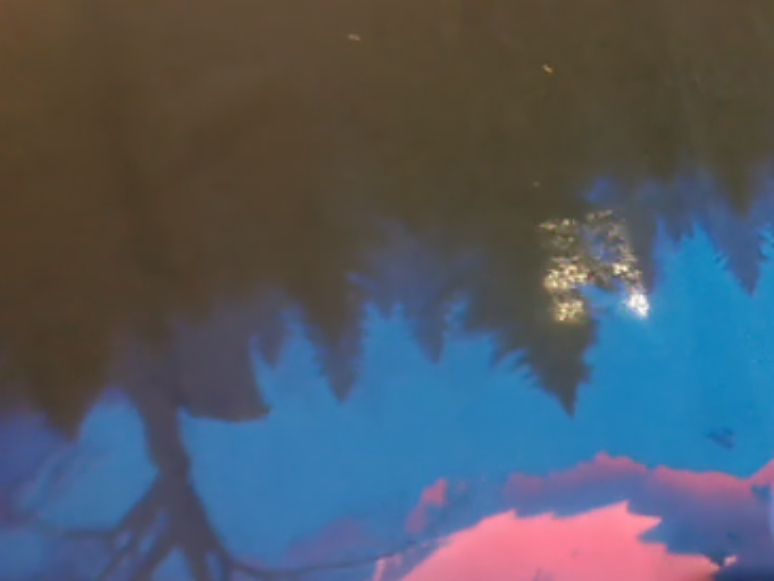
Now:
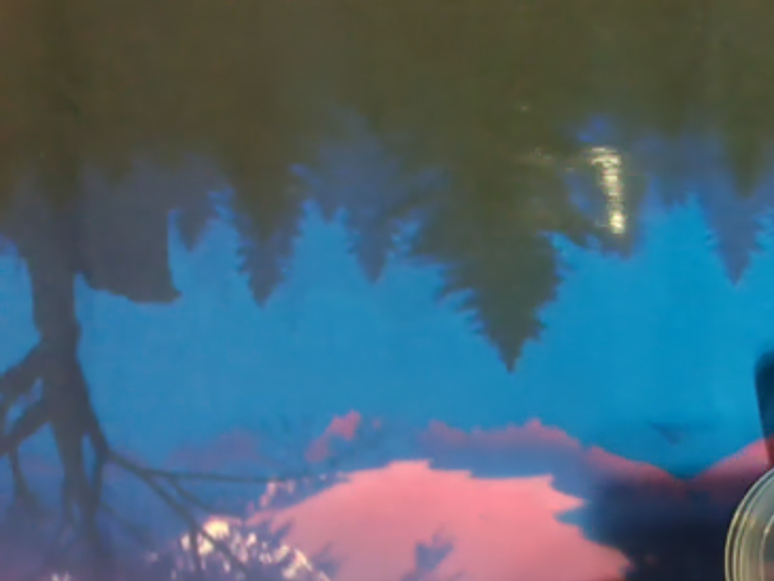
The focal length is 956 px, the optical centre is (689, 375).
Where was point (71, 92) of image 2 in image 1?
[148, 255]
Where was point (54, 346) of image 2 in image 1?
[169, 477]
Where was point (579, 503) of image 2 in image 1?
[657, 522]
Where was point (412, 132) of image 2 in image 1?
[445, 226]
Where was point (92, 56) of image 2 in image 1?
[161, 221]
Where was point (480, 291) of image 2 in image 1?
[529, 349]
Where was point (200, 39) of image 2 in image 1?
[251, 187]
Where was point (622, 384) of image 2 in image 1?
[672, 406]
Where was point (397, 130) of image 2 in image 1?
[432, 227]
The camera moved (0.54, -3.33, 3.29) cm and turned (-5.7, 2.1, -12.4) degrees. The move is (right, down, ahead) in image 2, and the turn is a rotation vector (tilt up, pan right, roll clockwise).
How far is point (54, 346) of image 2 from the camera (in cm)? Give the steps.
Match in image 1: (169, 477)
Lens distortion: small
With the camera's turn undone = (169, 477) rotated by (5.7, -2.1, 12.4) degrees = (123, 263)
Parallax in y = 263 − 346 = -83 px
Pixels from centre = 263 − 375 = -112 px
Depth = (focal length × move down − pixels from centre × move ahead) ÷ parallax = (956 × (-3.33) − (-112) × 3.29) ÷ (-83) = (-3183.48 − (-368.48)) ÷ (-83) = -2815 ÷ (-83) = 33.9 cm
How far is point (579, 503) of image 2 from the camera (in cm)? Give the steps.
Match in image 1: (657, 522)
Lens distortion: small
With the camera's turn undone = (657, 522) rotated by (5.7, -2.1, 12.4) degrees = (602, 413)
Parallax in y = 413 − 503 = -90 px
Pixels from centre = 413 − 375 = 38 px
Depth = (focal length × move down − pixels from centre × move ahead) ÷ parallax = (956 × (-3.33) − 38 × 3.29) ÷ (-90) = (-3183.48 − 125.02) ÷ (-90) = -3308.5 ÷ (-90) = 36.8 cm
